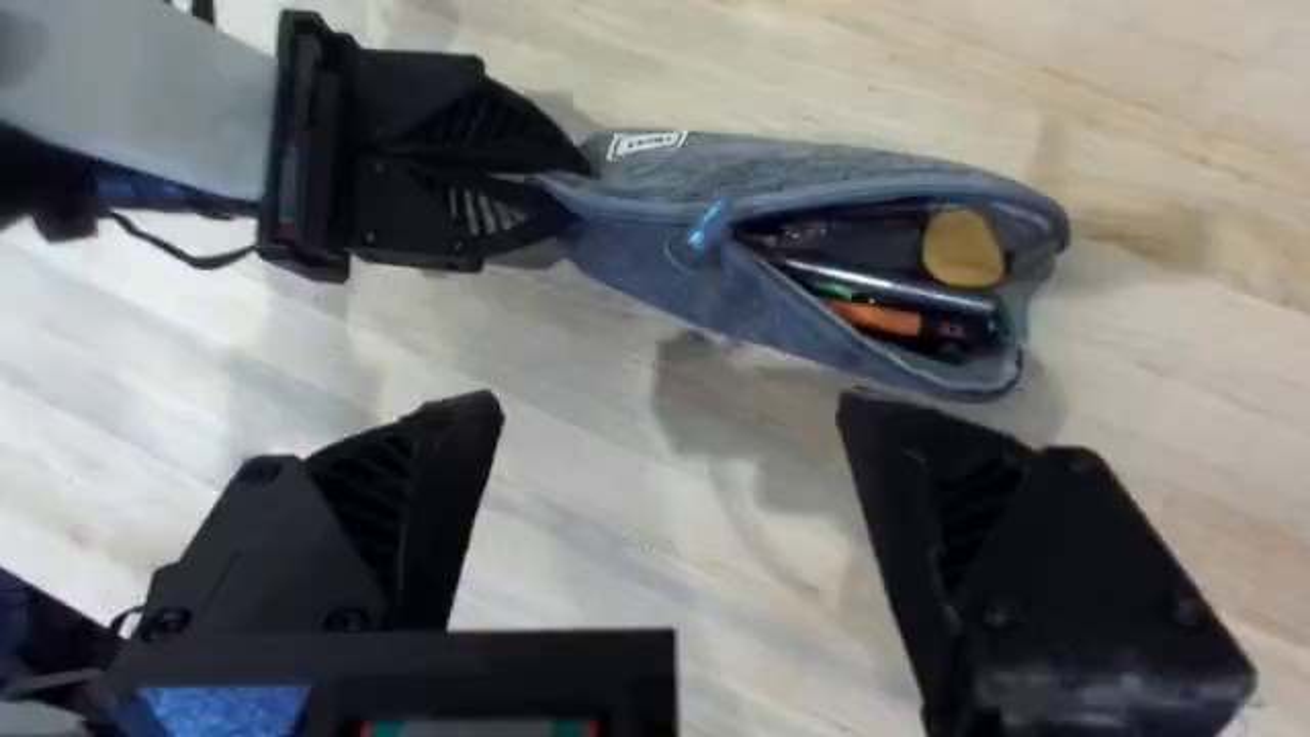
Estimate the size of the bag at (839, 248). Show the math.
Actual size ≈ 19.6 cm
Edge pixels: (594, 173), (1027, 306)
Size in pixels = √((1027 − 594)² + (306 − 173)²) = 453 px
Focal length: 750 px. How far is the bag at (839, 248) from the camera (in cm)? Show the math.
Depth = focal length × actual size / size in pixels = 750 × 19.6 / 453 = 32.5 cm
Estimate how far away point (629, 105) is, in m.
0.390
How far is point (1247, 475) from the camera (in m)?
0.337
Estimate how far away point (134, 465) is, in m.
0.491
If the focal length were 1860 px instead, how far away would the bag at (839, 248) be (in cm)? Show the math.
Depth = focal length × actual size / size in pixels = 1860 × 19.6 / 453 = 80.5 cm
